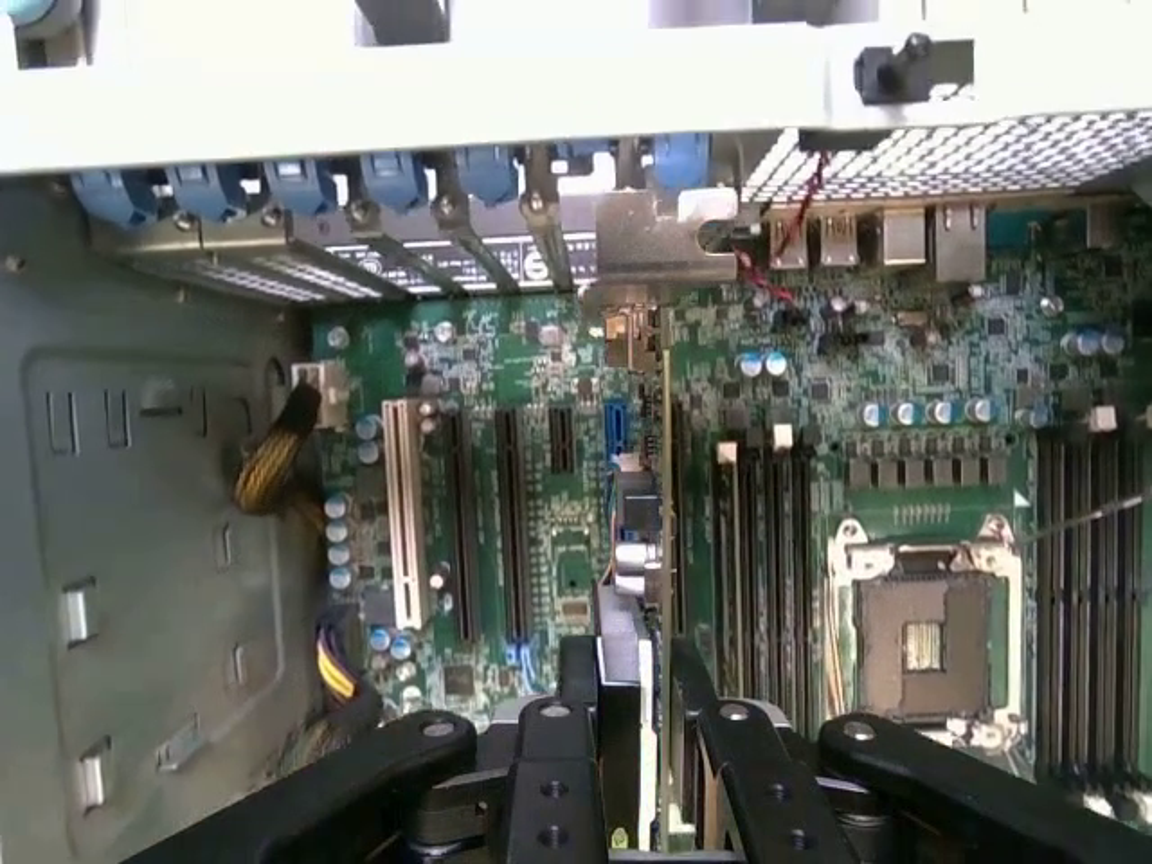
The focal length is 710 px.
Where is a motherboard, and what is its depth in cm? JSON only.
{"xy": [897, 440], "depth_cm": 26.8}
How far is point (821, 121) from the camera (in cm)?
11.6
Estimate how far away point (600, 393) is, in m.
0.27
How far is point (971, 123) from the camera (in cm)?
11.8
